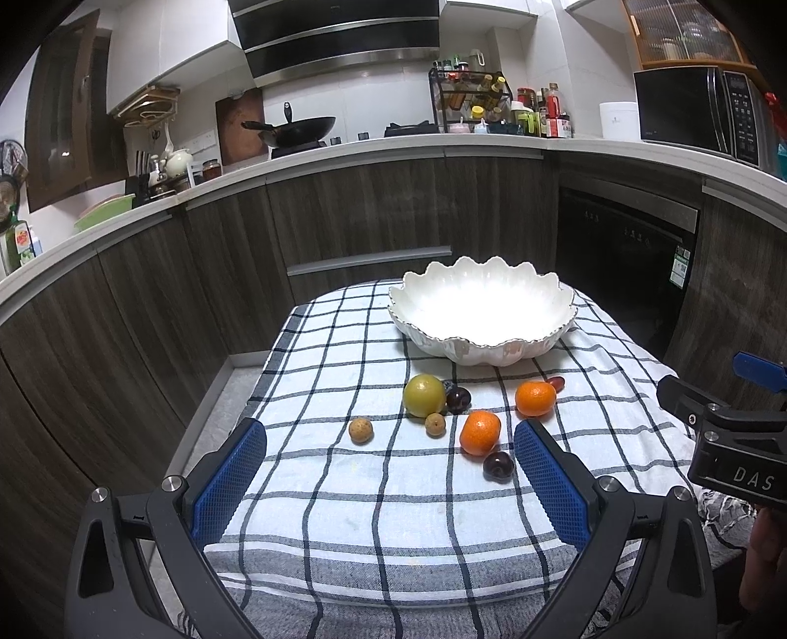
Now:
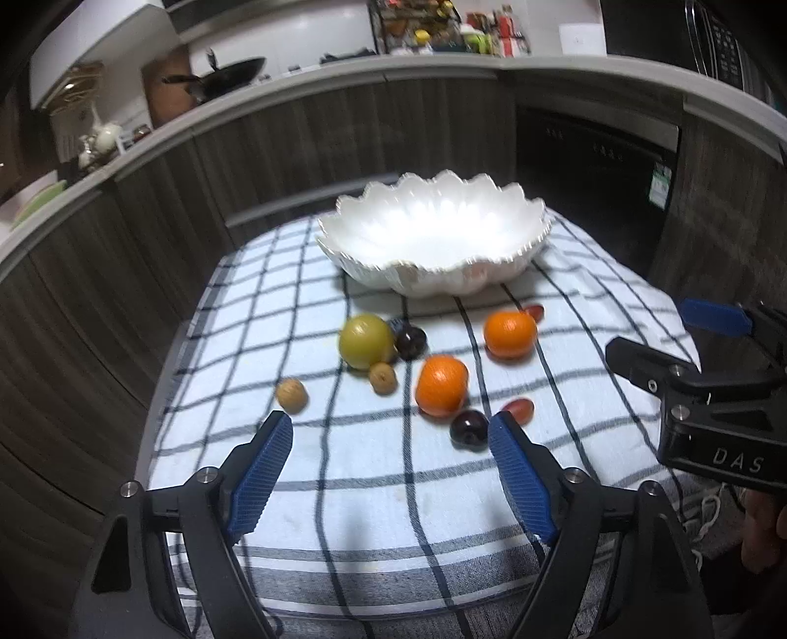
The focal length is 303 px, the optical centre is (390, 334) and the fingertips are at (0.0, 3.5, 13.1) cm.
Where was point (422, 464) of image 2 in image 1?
[460, 488]
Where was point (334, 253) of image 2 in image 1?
[402, 322]
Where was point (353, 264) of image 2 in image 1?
[419, 333]
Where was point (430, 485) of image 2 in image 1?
[465, 504]
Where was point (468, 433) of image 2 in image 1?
[497, 468]
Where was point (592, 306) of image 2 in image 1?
[605, 379]
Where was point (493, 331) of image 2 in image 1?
[522, 396]
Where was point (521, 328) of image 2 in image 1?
[543, 394]
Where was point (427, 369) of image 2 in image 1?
[471, 419]
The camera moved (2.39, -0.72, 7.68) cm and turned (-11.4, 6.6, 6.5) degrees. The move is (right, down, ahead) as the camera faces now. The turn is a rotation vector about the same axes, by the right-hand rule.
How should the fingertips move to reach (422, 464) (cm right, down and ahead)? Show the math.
Same point in image 1: (460, 488)
Lens distortion: too large to triangulate
Estimated depth ≈ 19.3 cm
Right of the camera ≈ 2.2 cm
Down from the camera ≈ 8.9 cm
Offset = (right, down, depth) - fingertips = (2.2, 8.9, 19.3) - (0.0, 3.5, 13.1) = (2.2, 5.4, 6.2) cm
Between the fingers? no
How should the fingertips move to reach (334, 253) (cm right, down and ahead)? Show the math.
Same point in image 1: (402, 322)
Lens distortion: too large to triangulate
Estimated depth ≈ 29.0 cm
Right of the camera ≈ -5.5 cm
Down from the camera ≈ -8.0 cm
Offset = (right, down, depth) - fingertips = (-5.5, -8.0, 29.0) - (0.0, 3.5, 13.1) = (-5.5, -11.5, 15.9) cm
Between the fingers? no
